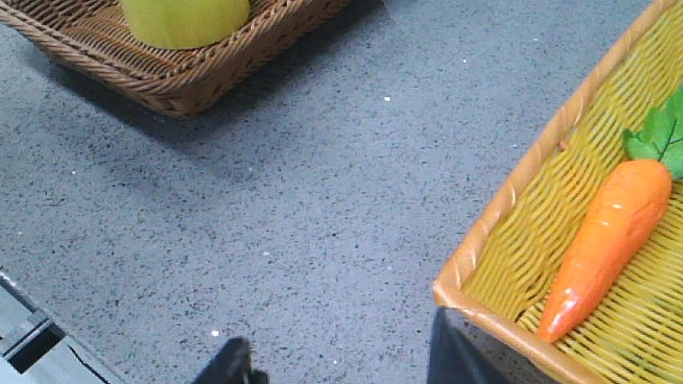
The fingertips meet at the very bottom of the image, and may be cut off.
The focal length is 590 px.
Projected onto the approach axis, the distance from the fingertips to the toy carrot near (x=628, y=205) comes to 228 millimeters.
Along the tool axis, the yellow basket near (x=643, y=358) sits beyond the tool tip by 176 millimeters.
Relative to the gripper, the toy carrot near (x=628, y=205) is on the right.
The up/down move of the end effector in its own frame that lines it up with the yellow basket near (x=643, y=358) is 113 millimeters down.
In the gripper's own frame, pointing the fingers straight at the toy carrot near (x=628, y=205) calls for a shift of 167 millimeters right and 45 millimeters down.
